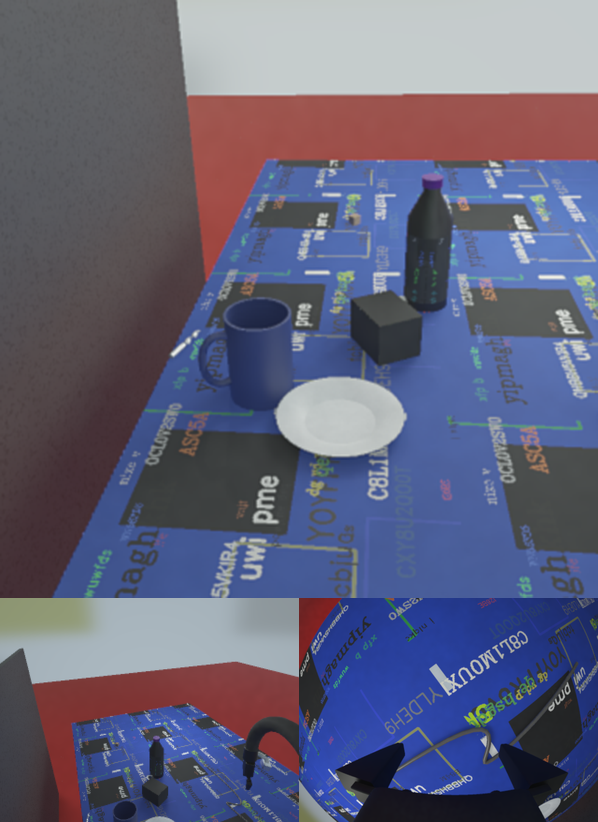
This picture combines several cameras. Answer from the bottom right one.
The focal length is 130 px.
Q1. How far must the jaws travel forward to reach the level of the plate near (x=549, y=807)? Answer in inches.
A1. About 2.6 inches, forward only.

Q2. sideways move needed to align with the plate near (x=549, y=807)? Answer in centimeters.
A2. My estimate is 30.7 centimeters right.

